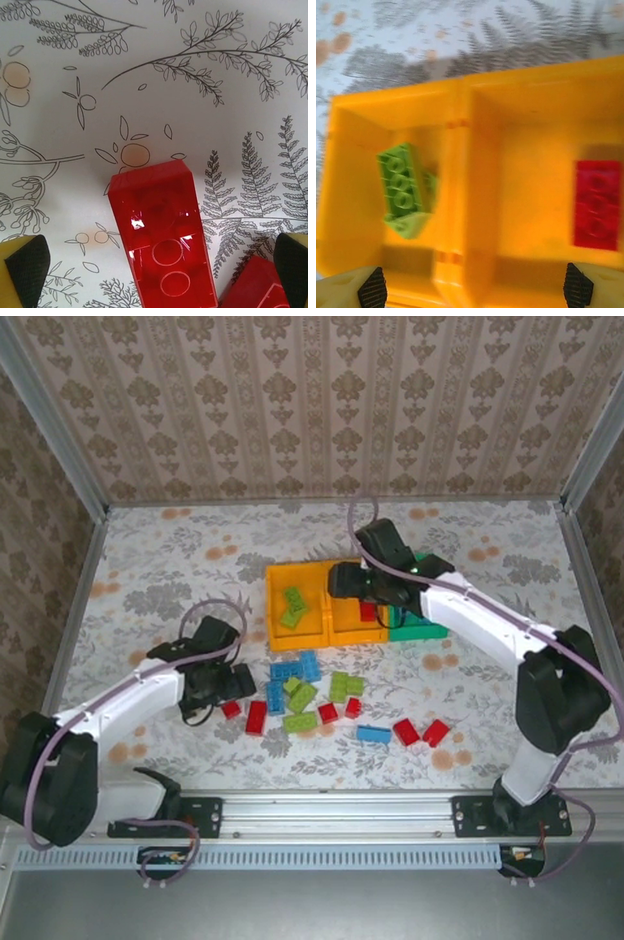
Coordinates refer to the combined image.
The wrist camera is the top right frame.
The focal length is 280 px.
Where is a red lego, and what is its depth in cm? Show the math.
Position in the image: (597, 203)
Edge pixels: (596, 248), (599, 160)
Apparent size = √((599 - 596)² + (248 - 160)²) = 88 px
Real size ≈ 6.3 cm
Depth = focal length × real size / apparent size = 280 × 6.3 / 88 = 20.0 cm
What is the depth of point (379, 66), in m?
0.33
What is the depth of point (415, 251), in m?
0.27
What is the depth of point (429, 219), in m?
0.27
